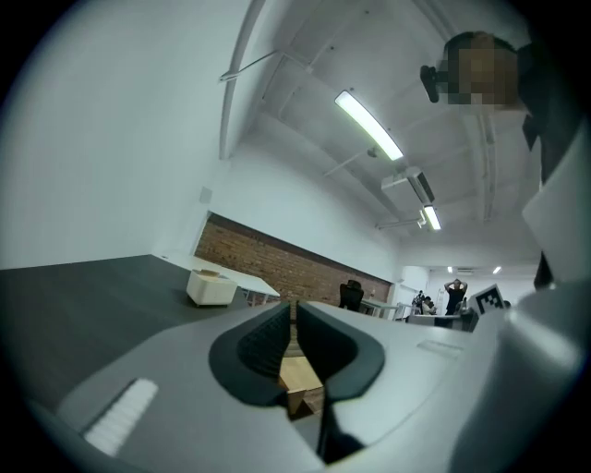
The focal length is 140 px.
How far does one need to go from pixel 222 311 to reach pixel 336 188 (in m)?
2.96

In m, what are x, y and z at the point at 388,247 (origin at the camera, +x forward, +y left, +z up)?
(3.754, -2.876, -0.325)

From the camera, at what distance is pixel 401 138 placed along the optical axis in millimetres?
1656

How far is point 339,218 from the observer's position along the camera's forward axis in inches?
111.51

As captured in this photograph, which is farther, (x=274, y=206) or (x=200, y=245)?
(x=274, y=206)

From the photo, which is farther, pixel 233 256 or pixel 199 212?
pixel 233 256

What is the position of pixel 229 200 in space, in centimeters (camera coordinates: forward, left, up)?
(188.2, 92.0, 51.3)

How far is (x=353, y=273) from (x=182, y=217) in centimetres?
337.2

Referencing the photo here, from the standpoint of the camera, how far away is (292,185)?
7.756ft

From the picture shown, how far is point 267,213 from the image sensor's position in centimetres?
213.7

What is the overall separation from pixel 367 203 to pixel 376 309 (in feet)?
9.56

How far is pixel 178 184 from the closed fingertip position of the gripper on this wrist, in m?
1.30

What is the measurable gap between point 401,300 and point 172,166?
21.769 feet

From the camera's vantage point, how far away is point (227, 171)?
1851 millimetres

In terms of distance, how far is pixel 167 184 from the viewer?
0.73 meters

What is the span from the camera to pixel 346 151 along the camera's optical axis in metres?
2.21

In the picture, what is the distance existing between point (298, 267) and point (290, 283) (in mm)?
315

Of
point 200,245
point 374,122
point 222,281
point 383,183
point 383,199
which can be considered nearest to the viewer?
point 222,281

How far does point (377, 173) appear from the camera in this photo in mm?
2412

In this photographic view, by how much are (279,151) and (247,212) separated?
1287mm

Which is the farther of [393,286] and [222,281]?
[393,286]

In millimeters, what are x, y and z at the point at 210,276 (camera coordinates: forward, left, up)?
(575, 382, -185)

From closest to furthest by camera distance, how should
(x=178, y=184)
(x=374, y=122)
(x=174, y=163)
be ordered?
1. (x=174, y=163)
2. (x=178, y=184)
3. (x=374, y=122)

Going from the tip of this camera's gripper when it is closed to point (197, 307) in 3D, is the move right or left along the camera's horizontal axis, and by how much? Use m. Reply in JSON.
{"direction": "left", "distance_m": 0.401}

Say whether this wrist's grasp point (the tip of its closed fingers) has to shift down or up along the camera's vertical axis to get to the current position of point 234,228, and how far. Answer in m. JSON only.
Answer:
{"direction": "up", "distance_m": 0.170}

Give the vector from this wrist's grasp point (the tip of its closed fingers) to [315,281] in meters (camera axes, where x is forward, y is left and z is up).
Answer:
(2.501, -0.418, -0.817)

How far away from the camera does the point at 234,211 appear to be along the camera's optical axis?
6.270 feet
